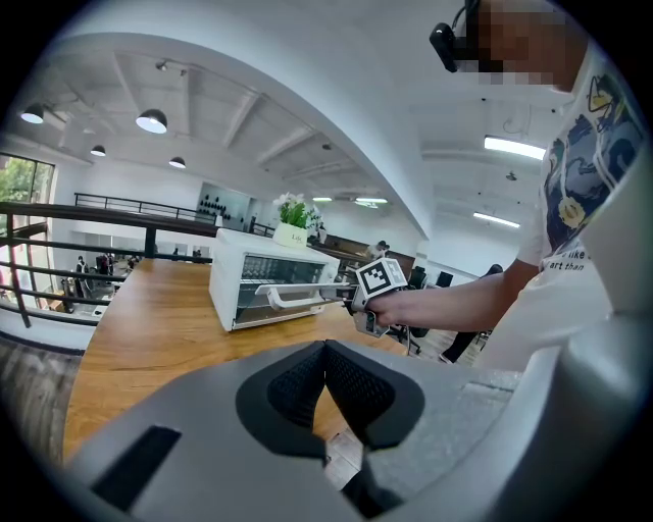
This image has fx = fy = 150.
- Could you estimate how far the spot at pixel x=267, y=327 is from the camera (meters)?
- About 0.510 meters from the camera.
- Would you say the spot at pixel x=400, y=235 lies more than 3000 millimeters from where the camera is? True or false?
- true
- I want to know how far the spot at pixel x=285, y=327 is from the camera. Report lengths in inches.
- 21.5 inches or so.
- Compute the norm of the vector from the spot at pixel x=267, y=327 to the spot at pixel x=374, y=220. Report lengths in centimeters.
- 598.3 centimeters
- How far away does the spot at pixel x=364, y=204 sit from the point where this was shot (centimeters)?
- Estimated at 570.7 centimeters.
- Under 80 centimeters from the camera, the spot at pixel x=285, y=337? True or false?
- true
